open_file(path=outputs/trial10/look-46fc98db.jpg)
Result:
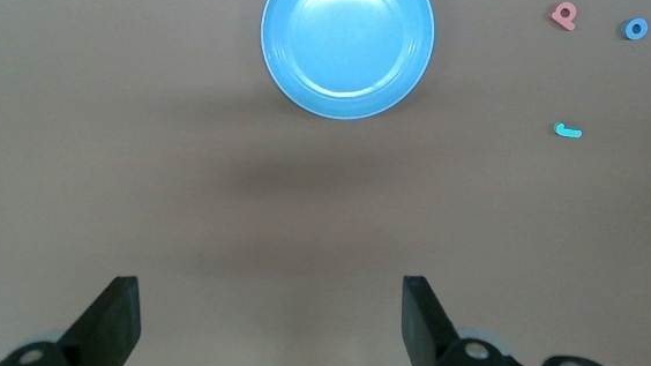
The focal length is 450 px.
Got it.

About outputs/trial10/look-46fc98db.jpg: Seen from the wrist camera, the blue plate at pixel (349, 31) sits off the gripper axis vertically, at 5.1 inches up.
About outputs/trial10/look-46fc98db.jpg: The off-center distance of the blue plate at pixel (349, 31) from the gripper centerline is 2.6 inches right.
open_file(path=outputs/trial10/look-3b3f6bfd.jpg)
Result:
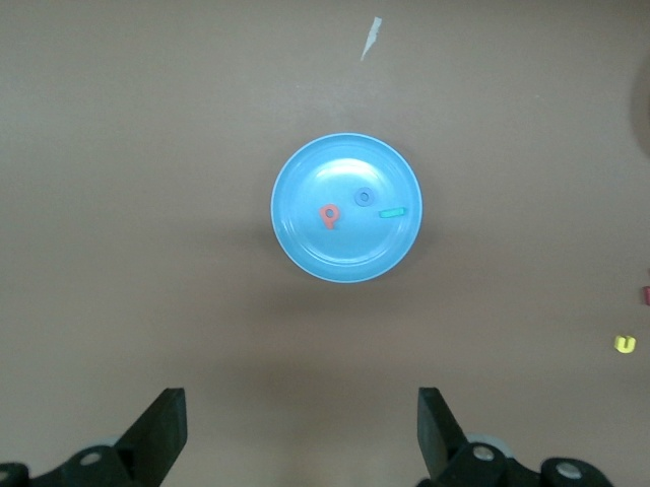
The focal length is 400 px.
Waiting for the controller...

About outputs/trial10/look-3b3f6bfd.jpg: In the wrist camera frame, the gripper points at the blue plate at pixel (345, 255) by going up.
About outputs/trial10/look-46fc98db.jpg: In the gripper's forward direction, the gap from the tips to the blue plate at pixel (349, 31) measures 14.8 inches.
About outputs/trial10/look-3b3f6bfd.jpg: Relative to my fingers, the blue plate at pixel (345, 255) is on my right.
